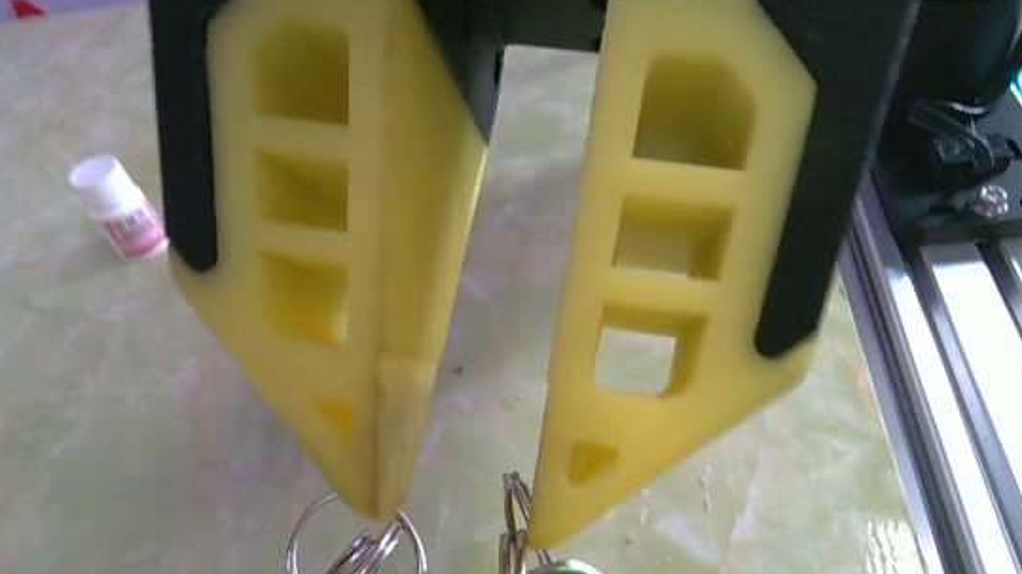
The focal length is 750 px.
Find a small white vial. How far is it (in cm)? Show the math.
Pixel: (118, 205)
Opposite edges: (86, 160), (152, 254)
Size in pixels = sqrt((152 - 86)^2 + (254 - 160)^2) = 115 px
Real size ≈ 5.6 cm
Depth = focal length * real size / size in pixels = 750 * 5.6 / 115 = 36.5 cm
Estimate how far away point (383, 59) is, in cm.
7.2
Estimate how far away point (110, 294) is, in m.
0.388
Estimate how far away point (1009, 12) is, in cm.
29.9
